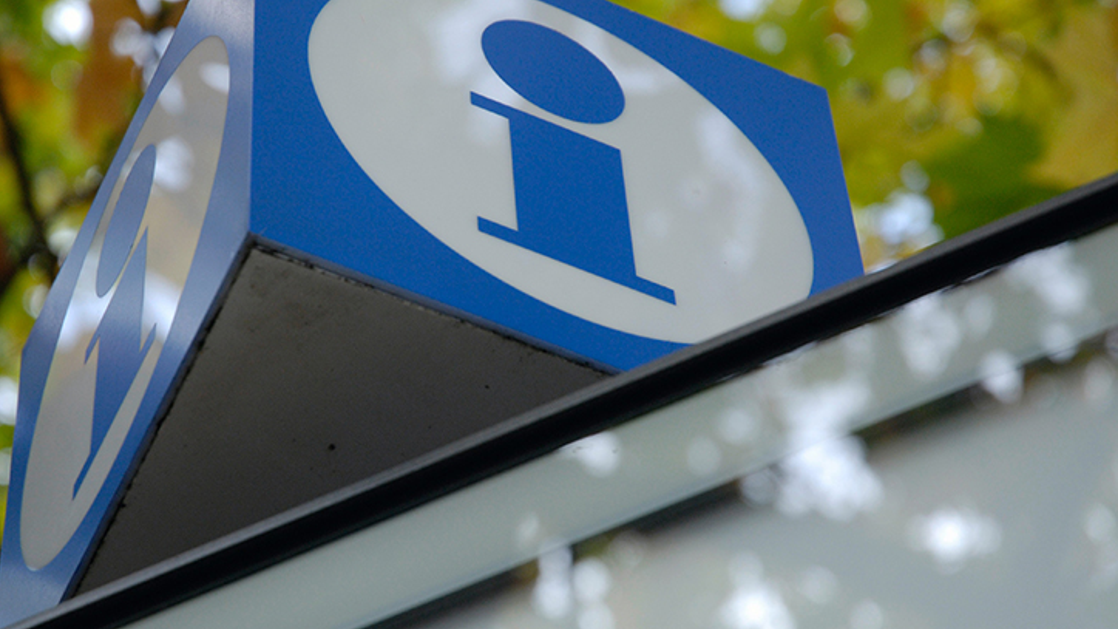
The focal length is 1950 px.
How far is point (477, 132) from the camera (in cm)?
133.3
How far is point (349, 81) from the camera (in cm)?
130.6
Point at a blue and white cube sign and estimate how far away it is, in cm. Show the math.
Pixel: (411, 181)
Edge pixels: (53, 292), (819, 88)
Span in pixels = √((819 - 53)² + (292 - 88)²) = 793 px
True span ≈ 55.0 cm
Depth = focal length × true span / span in pixels = 1950 × 55.0 / 793 = 135.2 cm
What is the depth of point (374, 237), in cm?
122.8
